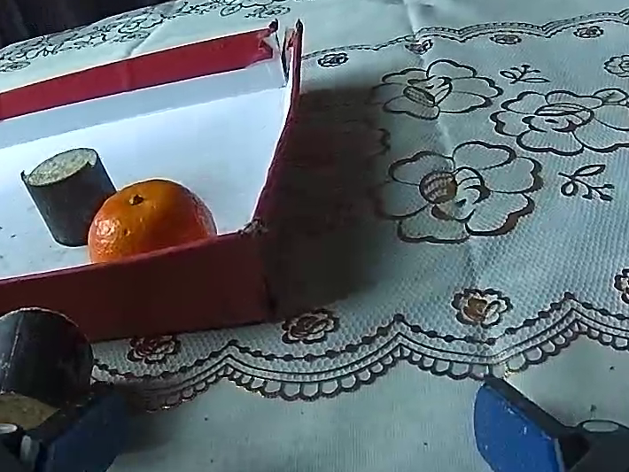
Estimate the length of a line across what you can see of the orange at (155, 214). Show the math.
Physical span ≈ 3.9 cm
Endpoints: (89, 229), (204, 203)
Span in the image = √((204 - 89)² + (229 - 203)²) = 118 px
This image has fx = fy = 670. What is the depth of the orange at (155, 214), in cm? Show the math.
Depth = focal length · physical span / span in the image = 670 · 3.9 / 118 = 22.1 cm
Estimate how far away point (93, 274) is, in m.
0.19
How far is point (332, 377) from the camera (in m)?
0.18
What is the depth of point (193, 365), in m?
0.20
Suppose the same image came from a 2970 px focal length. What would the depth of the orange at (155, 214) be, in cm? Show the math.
Depth = focal length · physical span / span in the image = 2970 · 3.9 / 118 = 98.2 cm
